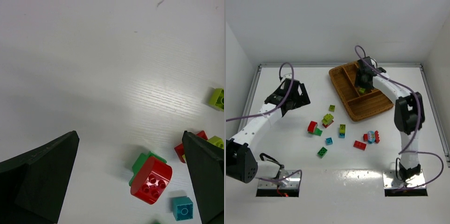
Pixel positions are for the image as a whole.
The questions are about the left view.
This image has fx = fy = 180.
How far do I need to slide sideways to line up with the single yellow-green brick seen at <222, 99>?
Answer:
5.9 in to the right
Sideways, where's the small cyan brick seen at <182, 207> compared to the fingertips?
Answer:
3.4 in to the right
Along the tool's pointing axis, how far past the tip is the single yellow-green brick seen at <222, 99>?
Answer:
Approximately 5.1 in
